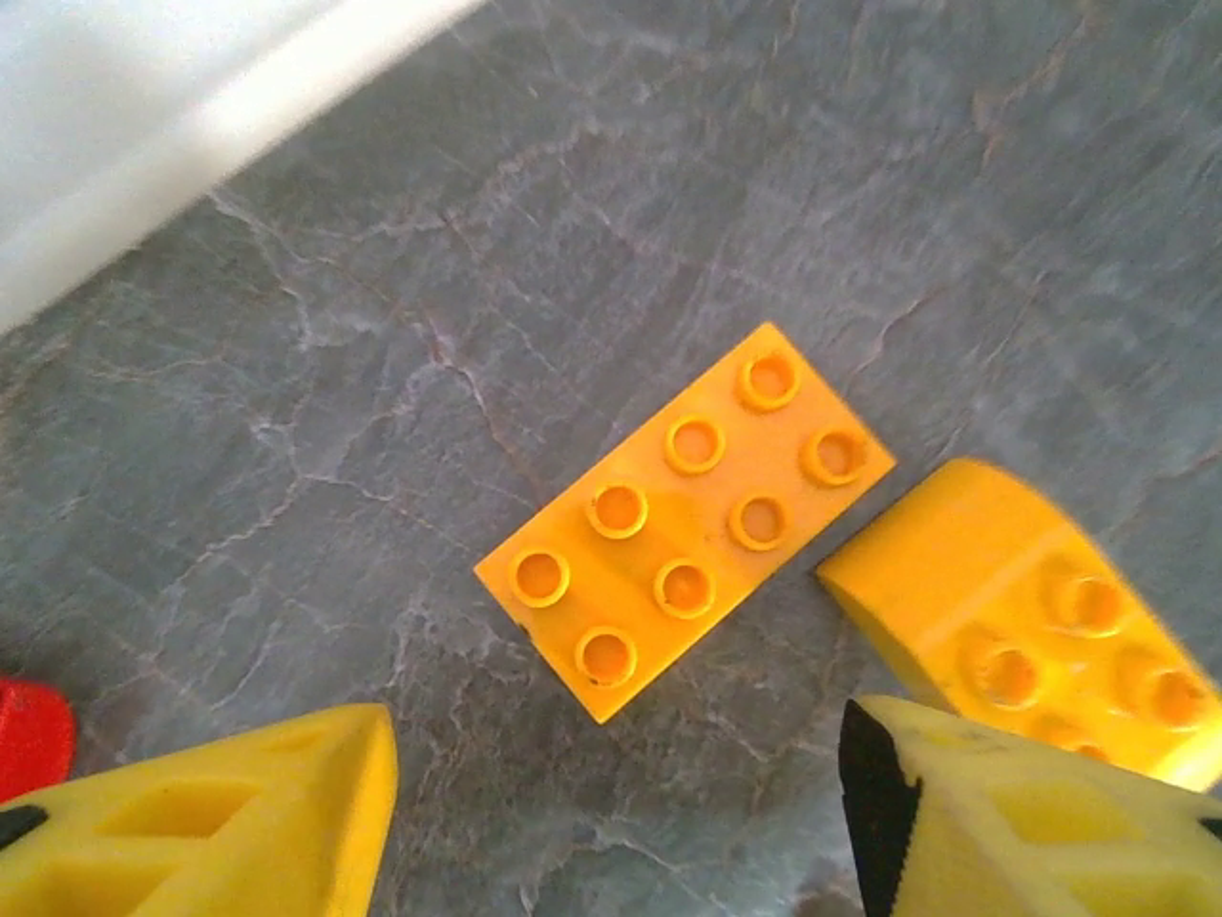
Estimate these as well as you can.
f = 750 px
**To pick up the flat yellow eight-stud lego seen at (690, 520), how wide is it across (centimetres)? Format: JSON**
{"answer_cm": 3.1}

**wondering how long the flat yellow eight-stud lego seen at (690, 520) is
Answer in centimetres. Format: JSON**
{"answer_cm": 6.3}

**How far does the curved yellow lego seen at (1022, 631) sit from the flat yellow eight-stud lego seen at (690, 520) (centimetres)? Format: JSON**
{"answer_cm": 5.0}

**For this image, determine the depth of the curved yellow lego seen at (1022, 631). Answer in centimetres. Format: JSON**
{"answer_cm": 10.7}

